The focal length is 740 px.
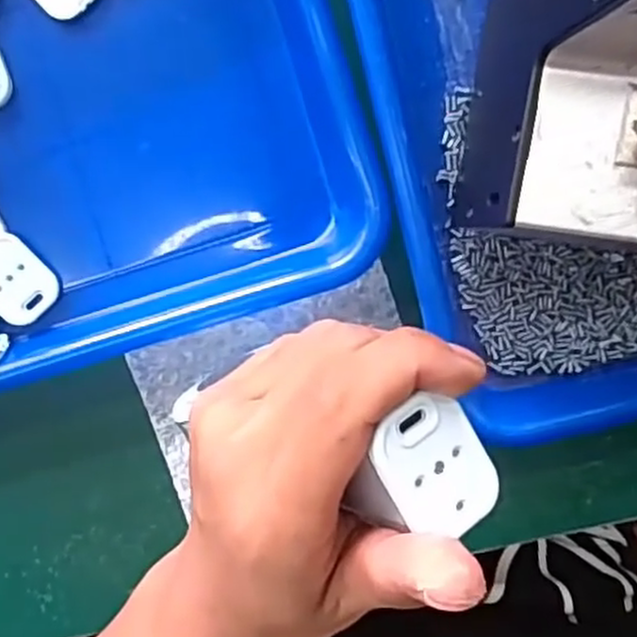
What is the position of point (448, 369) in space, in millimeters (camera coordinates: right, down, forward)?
(33, 13, 199)

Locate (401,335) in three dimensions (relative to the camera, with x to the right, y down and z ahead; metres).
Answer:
(0.021, 0.005, 0.199)

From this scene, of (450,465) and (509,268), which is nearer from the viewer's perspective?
(450,465)

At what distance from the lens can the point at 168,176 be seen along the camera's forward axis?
331 millimetres

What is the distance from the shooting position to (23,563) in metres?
0.350

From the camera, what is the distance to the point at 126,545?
34.9 cm

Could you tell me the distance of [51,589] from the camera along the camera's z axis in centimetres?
35.2

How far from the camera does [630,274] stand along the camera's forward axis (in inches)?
13.25

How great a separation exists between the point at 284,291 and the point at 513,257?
0.332 feet

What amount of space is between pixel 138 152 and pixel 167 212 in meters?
0.030

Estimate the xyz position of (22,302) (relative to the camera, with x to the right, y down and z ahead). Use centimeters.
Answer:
(-13.3, -0.7, 32.0)

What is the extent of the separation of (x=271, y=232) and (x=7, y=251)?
11.8 cm

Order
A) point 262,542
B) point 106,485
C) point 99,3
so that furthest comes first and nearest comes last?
point 106,485 > point 99,3 > point 262,542

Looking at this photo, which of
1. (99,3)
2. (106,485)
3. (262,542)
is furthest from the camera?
(106,485)

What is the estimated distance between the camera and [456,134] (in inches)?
12.85

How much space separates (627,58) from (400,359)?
12.5cm

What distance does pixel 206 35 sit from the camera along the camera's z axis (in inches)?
12.66

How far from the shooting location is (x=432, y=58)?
0.324 m

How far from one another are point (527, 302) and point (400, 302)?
5.5 centimetres

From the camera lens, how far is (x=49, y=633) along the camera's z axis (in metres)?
0.353

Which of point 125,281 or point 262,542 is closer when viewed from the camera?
point 262,542

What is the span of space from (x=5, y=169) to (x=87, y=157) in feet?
0.121
